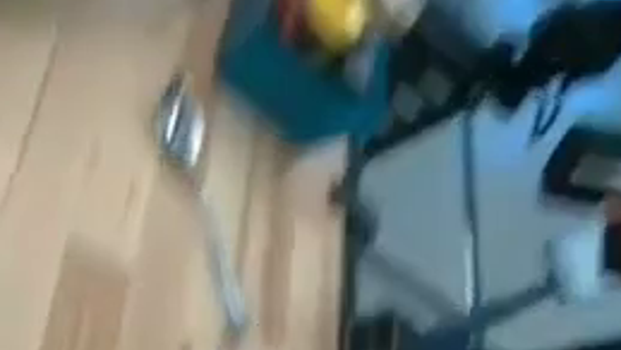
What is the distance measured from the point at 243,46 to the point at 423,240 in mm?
1850

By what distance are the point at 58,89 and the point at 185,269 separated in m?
0.14

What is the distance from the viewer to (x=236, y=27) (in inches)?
23.97

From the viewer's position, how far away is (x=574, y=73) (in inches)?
35.14

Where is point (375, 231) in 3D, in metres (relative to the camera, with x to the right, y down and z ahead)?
(0.054, 0.050, 0.681)

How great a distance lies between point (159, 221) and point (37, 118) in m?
0.10

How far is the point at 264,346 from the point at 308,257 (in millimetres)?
96

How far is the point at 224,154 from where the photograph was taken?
0.57 metres

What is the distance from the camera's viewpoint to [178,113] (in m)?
0.53

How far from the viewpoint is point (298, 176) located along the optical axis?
2.068ft

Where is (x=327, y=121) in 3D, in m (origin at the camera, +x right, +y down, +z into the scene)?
(0.011, -0.040, 0.609)

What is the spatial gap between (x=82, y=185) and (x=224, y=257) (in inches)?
4.50

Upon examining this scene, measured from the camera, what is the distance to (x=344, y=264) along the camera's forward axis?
0.63 metres

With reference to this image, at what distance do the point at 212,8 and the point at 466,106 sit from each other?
415 millimetres

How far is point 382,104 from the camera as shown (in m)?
0.63

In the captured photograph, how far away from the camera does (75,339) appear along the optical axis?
16.25 inches

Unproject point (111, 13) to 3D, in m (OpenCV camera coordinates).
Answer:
(-0.140, -0.112, 0.545)

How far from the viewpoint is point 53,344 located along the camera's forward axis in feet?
1.32
